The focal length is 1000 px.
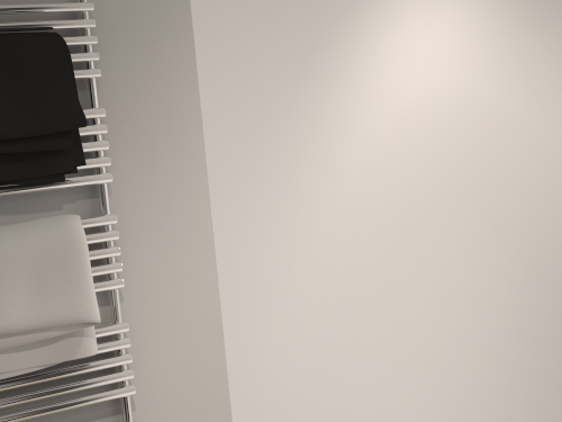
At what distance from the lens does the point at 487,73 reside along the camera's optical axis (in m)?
3.31

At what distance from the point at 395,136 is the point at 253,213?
1.06 m

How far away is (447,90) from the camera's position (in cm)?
347

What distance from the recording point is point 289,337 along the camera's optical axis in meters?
4.46

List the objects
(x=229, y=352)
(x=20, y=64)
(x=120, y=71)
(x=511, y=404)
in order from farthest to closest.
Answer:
1. (x=229, y=352)
2. (x=511, y=404)
3. (x=120, y=71)
4. (x=20, y=64)

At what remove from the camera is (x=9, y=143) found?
189 cm

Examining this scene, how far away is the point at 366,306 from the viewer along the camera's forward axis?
398 cm

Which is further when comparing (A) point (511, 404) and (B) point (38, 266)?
(A) point (511, 404)

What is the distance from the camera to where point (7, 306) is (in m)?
1.91

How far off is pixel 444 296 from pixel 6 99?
2.11m

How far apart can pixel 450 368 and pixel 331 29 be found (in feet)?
4.49

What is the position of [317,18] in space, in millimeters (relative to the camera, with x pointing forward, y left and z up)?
(4011, -141, 764)

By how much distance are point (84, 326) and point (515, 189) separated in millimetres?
1730

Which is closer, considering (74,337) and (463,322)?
(74,337)

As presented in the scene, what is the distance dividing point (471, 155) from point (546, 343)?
0.66 meters

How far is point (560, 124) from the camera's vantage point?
10.2 ft

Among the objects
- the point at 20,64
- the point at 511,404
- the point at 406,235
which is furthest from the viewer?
the point at 406,235

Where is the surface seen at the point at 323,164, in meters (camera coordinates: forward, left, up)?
(4.10, -0.17, 0.19)

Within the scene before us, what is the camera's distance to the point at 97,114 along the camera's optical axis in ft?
6.80

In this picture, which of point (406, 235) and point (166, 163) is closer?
point (166, 163)

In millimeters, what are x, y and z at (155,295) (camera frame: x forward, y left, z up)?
(2206, 280, -188)

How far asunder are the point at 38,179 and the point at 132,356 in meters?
0.47

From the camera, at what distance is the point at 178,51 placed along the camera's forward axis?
223 cm
